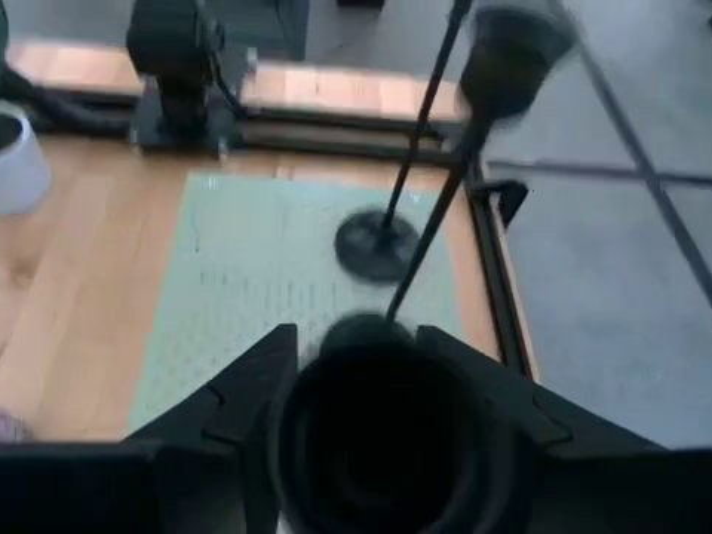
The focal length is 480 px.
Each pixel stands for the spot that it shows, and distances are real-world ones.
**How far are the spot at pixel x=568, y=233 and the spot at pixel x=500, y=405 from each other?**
190.3 centimetres

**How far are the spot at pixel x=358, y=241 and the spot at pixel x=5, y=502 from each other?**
33.9 centimetres

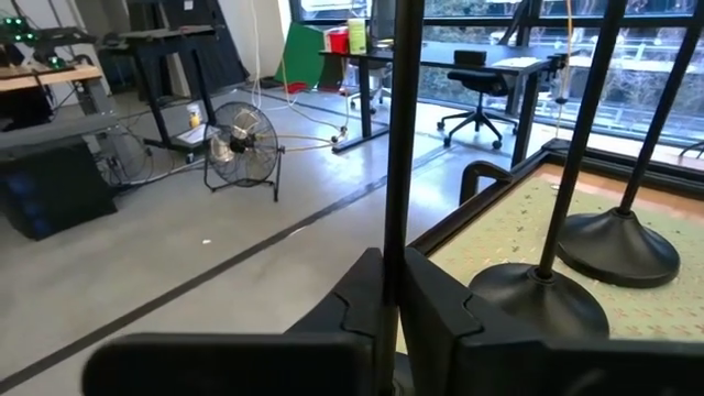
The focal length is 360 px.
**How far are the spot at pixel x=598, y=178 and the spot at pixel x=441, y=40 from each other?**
354.3 centimetres

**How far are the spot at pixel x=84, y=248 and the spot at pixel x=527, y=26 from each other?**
365.0 centimetres

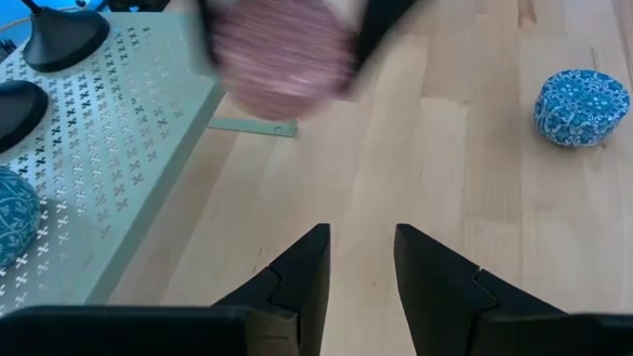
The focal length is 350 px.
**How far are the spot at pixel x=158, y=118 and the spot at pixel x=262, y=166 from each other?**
14.9 centimetres

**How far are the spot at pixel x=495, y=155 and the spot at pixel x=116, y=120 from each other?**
30.4 centimetres

